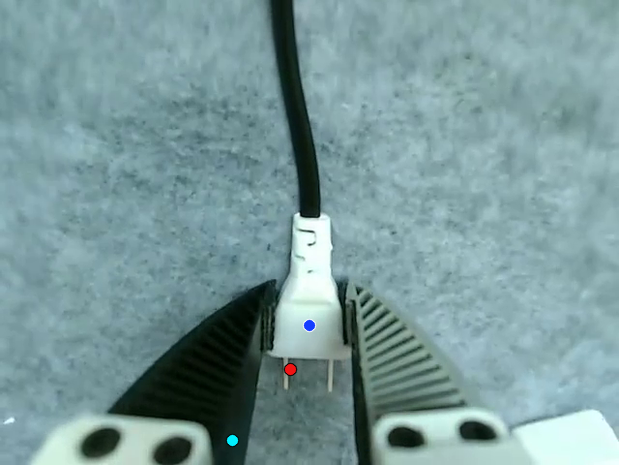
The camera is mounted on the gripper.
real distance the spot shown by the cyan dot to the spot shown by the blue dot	43 mm.
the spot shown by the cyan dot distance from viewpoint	86 mm.
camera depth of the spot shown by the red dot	139 mm.
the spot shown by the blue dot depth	123 mm.
